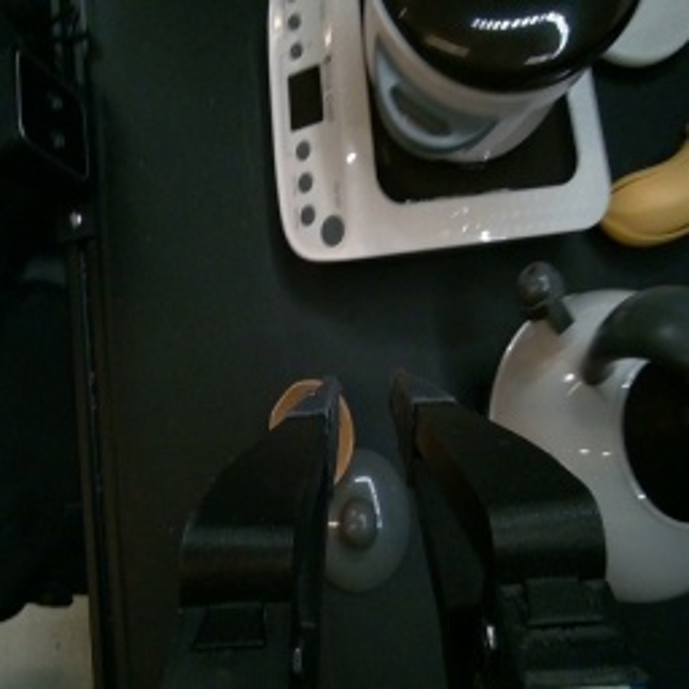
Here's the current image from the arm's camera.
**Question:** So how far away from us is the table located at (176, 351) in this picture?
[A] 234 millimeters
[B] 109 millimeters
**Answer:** A

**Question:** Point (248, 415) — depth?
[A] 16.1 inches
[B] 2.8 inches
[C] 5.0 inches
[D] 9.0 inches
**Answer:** D

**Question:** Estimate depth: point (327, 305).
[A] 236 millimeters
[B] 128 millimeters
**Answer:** A

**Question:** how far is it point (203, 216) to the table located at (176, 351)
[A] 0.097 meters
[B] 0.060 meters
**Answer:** B

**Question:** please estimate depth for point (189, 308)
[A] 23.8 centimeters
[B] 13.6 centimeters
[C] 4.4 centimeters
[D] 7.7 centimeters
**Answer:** A

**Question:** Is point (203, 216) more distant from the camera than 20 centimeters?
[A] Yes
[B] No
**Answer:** A

